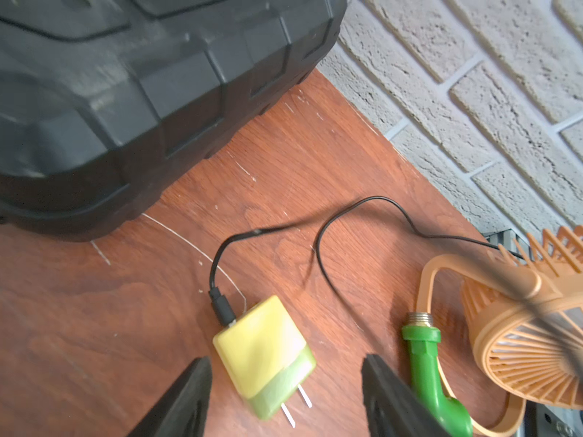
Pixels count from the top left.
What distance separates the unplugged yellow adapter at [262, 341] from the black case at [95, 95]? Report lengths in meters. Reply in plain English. From the unplugged yellow adapter at [262, 341] to the black case at [95, 95] it is 0.122 meters.
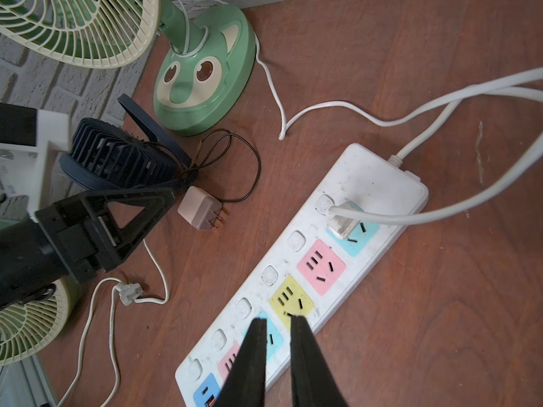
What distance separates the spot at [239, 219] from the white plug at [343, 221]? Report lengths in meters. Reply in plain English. From the spot at [239, 219] to the white plug at [343, 221] it is 0.149 meters.
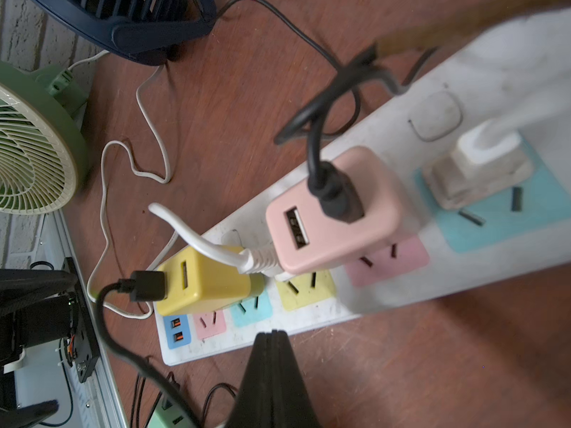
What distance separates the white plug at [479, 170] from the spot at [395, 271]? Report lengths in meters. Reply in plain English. From the white plug at [479, 170] to the spot at [395, 271] it is 0.048 meters.
